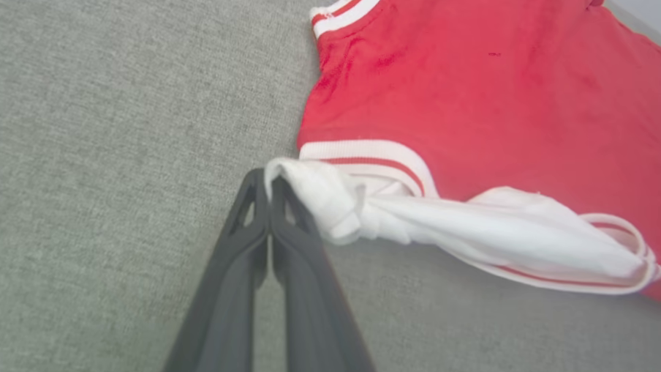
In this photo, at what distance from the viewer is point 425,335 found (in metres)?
0.170

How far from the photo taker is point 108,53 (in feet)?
0.454

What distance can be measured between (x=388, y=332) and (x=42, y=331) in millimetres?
132

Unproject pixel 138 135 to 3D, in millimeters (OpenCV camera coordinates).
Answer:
(-77, -20, 135)

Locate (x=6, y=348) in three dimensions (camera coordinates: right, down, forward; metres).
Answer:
(-0.105, 0.054, 0.106)

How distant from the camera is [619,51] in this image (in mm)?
317

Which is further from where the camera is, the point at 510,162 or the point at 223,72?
the point at 510,162

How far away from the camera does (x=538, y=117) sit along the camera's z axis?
240 millimetres

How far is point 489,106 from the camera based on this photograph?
22.4 centimetres

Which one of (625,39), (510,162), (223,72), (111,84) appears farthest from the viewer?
(625,39)

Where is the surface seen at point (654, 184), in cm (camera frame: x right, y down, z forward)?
(22.0, -0.1, 26.7)

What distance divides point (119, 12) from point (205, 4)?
4.1 centimetres

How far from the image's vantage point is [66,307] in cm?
11.5

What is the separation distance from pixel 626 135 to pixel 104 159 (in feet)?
1.086

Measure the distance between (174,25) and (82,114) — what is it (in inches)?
2.34

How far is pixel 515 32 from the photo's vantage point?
259mm

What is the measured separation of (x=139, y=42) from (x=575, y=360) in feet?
0.856

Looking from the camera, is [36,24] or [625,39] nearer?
[36,24]

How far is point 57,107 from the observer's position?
0.412 ft

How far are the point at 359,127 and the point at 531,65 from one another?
0.157m

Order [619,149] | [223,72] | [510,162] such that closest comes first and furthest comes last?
[223,72], [510,162], [619,149]

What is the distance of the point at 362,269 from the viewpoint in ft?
0.542
